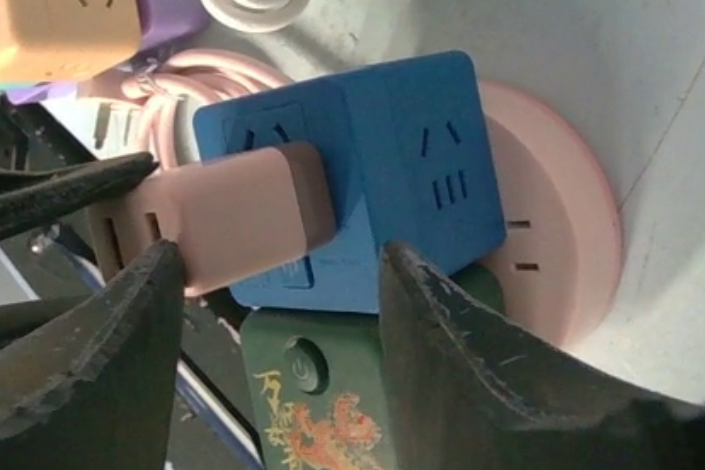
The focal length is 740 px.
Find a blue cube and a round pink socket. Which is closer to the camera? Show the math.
Blue cube: at (390, 121), depth ≈ 17.6 cm
Round pink socket: at (555, 266), depth ≈ 20.8 cm
Compare the depths: 17.6 < 20.8
Closer to the camera: blue cube
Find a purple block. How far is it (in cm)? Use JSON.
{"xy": [174, 19], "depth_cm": 31.8}
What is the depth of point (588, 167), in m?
0.22
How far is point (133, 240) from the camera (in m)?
0.16
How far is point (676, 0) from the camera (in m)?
0.20
